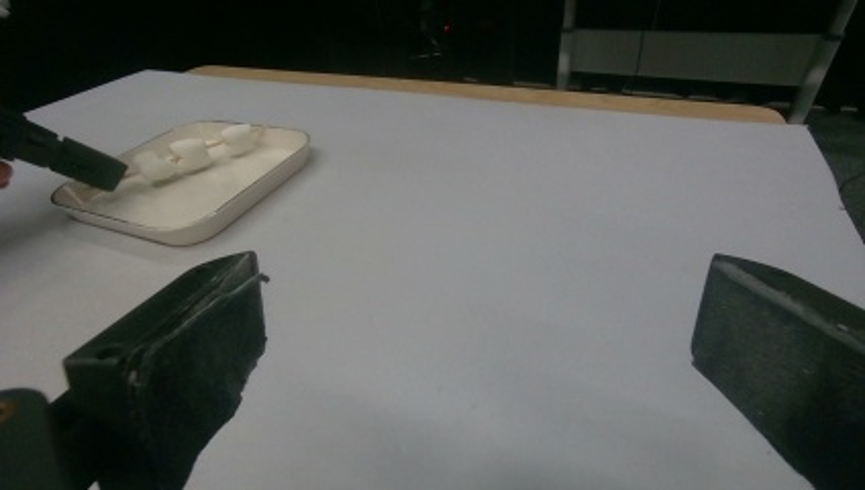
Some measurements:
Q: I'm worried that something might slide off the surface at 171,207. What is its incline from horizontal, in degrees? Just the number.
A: 0
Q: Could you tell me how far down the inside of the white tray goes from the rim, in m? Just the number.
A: 0.017
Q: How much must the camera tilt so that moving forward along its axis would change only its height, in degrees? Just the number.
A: 52
